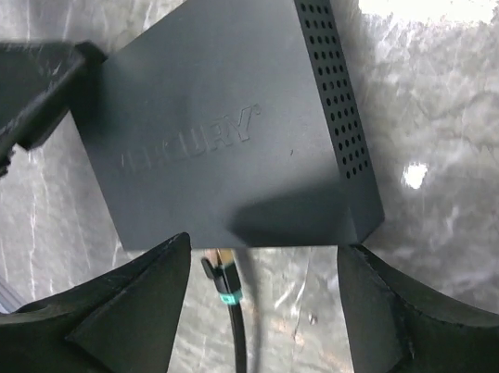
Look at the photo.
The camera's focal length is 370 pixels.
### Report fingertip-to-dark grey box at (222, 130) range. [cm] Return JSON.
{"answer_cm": 4.8}

